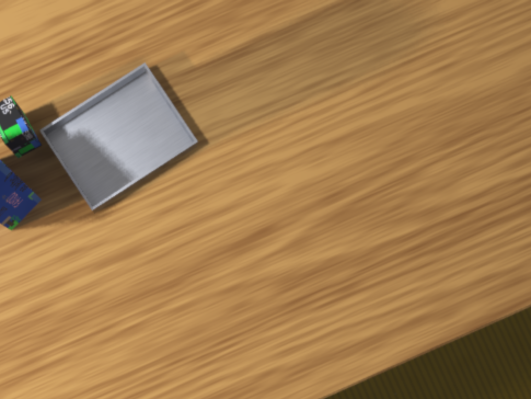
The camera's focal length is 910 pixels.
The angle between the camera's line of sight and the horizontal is 80 degrees.
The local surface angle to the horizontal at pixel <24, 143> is 90 degrees.
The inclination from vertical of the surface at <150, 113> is 90 degrees.
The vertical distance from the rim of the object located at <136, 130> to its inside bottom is 1.5 cm.
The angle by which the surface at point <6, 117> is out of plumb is 90 degrees.
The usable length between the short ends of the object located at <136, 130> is 9.7 cm.
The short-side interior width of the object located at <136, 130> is 7.3 cm.
